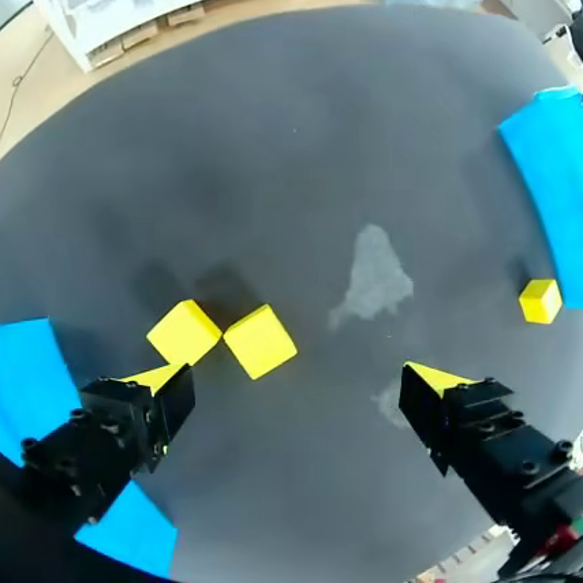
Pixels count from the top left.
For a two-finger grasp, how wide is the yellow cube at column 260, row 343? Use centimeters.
3.1 centimeters
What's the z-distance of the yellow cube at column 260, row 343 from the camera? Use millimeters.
151 millimeters
